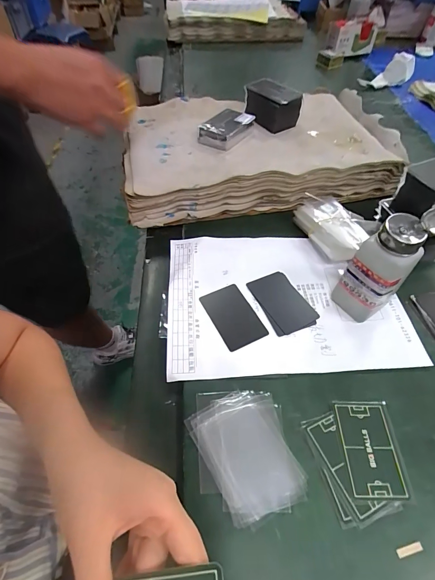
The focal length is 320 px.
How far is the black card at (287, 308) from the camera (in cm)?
40.5
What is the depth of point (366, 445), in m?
0.298
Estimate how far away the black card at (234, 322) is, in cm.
38.9
